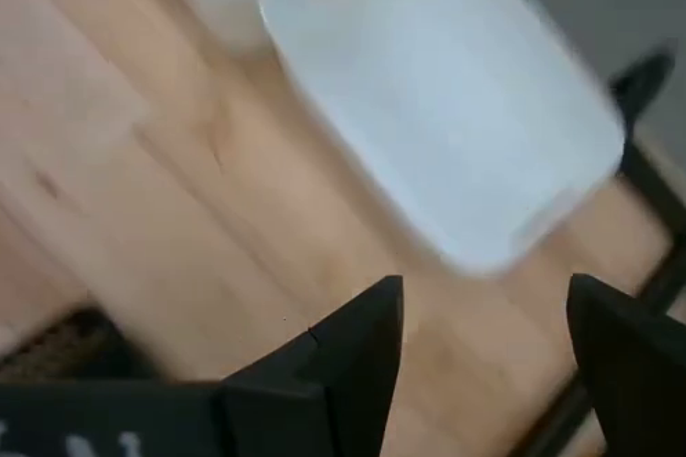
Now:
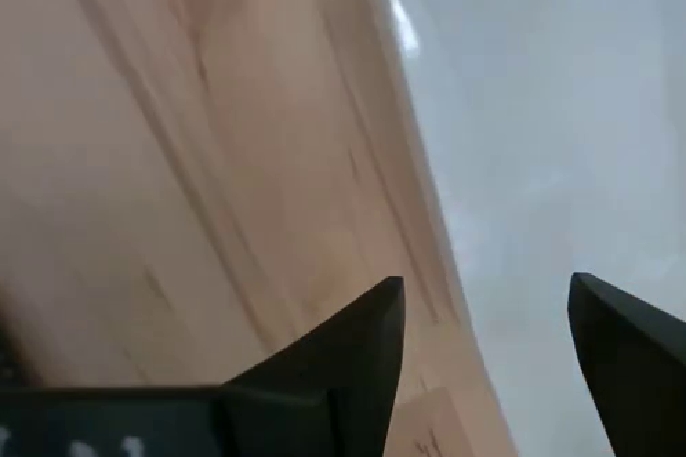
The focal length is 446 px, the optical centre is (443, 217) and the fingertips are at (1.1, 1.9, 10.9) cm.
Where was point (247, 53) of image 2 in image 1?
[243, 148]
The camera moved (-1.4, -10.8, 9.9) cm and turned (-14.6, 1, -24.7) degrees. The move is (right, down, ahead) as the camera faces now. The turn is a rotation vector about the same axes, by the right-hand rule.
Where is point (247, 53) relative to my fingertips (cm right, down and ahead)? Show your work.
In image 1: (243, 148)
Lens distortion: small
Corrected for the turn = (243, 148) rotated by (14.6, -1, 24.7) degrees = (291, -65)
Disparity in y = -65 − 53 = -118 px
Pixels from centre = -65 − 217 = -282 px
Depth = (focal length × move down − pixels from centre × move ahead) / disparity = (446 × (-10.8) − (-282) × 9.9) / (-118) = (-4816.8 − (-2791.8)) / (-118) = -2025 / (-118) = 17.2 cm
Right of the camera = (x − centre x) × depth / focal length = (247 − 443) × 17.2 / 446 = -7.6 cm
Down from the camera = (y − centre y) × depth / focal length = (53 − 217) × 17.2 / 446 = -6.3 cm
From the fingertips = (right, down, depth) − fingertips = (-7.6, -6.3, 17.2) − (1.1, 1.9, 10.9) = (-8.7, -8.2, 6.3) cm
Is that point where the fingertips would close? no
